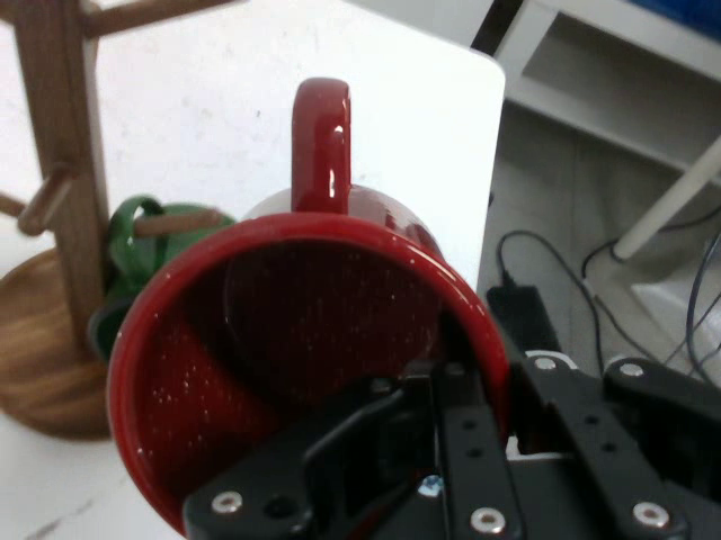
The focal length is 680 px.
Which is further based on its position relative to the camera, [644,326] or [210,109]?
[644,326]

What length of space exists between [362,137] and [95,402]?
0.331 metres

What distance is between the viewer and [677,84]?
4.748 feet

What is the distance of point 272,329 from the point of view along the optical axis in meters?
0.223

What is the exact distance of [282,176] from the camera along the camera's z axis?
576 mm

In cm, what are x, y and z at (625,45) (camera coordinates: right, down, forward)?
(56.5, -47.9, 146.9)

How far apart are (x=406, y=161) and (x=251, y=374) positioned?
431 mm

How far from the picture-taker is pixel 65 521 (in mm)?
397

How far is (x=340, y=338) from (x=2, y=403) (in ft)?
0.916

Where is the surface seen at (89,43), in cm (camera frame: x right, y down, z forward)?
(-9.8, -8.2, 24.8)

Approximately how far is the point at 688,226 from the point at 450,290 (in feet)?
5.132

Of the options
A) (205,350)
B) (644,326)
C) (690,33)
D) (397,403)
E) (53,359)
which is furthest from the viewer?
(644,326)

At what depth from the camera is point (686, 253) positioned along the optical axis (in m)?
1.490

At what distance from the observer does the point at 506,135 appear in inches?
59.86

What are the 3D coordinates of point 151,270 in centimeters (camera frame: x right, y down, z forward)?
(-10.9, 0.1, 35.5)

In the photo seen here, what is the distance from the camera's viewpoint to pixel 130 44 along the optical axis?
0.602 metres

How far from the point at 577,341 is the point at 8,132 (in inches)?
40.89

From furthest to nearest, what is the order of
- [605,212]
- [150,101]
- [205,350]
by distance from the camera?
[605,212]
[150,101]
[205,350]

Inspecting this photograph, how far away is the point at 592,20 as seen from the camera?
1129 millimetres

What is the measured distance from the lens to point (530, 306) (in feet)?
4.036

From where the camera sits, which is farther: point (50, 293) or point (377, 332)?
point (50, 293)

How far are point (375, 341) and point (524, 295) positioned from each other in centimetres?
105.7

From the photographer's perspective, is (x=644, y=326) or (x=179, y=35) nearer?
(x=179, y=35)
